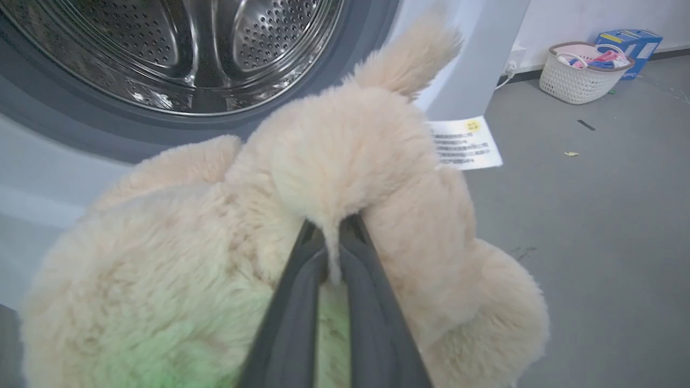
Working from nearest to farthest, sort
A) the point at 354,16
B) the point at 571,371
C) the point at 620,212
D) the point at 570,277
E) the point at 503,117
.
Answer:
the point at 354,16
the point at 571,371
the point at 570,277
the point at 620,212
the point at 503,117

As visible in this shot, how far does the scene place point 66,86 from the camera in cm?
21.8

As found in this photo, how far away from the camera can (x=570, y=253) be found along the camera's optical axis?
0.556 metres

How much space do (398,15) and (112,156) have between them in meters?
0.284

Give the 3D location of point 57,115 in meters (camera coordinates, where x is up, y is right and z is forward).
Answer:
(0.056, -0.218, 0.191)

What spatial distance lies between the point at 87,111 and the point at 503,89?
4.102ft

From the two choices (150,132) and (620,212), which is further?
(620,212)

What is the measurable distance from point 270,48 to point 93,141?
1.330ft

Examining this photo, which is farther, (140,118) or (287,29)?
(287,29)

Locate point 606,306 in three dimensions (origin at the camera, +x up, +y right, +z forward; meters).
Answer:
(-0.230, 0.512, 0.476)

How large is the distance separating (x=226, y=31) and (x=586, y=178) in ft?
3.196

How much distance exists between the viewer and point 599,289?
499 mm

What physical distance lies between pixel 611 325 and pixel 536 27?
3.267ft

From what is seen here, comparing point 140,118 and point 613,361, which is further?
point 613,361

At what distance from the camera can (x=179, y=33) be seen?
472mm

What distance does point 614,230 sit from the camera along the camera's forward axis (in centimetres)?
59.1

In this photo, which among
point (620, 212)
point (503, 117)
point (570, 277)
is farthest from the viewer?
point (503, 117)

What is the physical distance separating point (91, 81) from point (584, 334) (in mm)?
801

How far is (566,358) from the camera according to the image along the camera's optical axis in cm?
42.0

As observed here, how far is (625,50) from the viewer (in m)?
0.978

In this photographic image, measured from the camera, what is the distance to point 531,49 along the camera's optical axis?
0.993m

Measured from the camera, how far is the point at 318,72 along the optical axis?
0.296 m

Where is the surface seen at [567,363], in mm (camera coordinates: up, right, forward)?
(-295, 378, 414)
